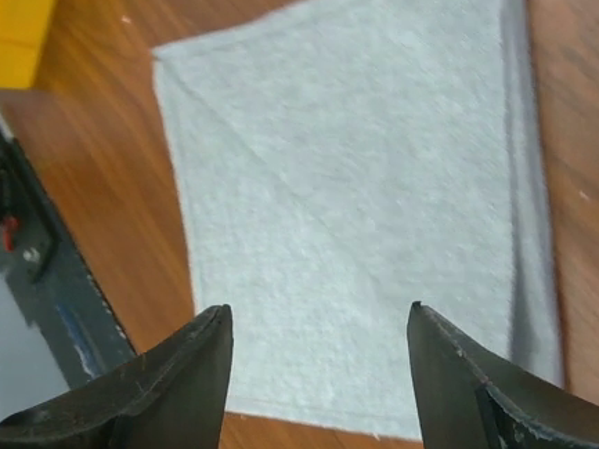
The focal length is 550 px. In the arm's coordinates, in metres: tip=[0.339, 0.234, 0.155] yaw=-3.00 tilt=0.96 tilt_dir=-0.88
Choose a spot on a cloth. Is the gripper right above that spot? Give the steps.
Cloth: at (350, 131)
Spot straight below the gripper: (493, 263)
Error right in the picture ≈ -0.081 m
Error up in the picture ≈ 0.068 m
Picture right, in the arm's axes = (cos(yaw), sin(yaw)) = (cos(-3.00), sin(-3.00)) = (-0.990, -0.141)
Picture up, in the arm's axes = (-sin(yaw), cos(yaw)) = (0.141, -0.990)
Move = error right × picture right + error up × picture up = -0.081 × (-0.990, -0.141) + 0.068 × (0.141, -0.990) = (0.090, -0.056) m
New position = tip + move = (0.339, 0.234) + (0.090, -0.056) = (0.429, 0.178) m
Distance to move = √(0.090² + (-0.056)²) = 0.106 m
Lined up (within 0.02 m)? 0.106 ≥ 0.02, so no
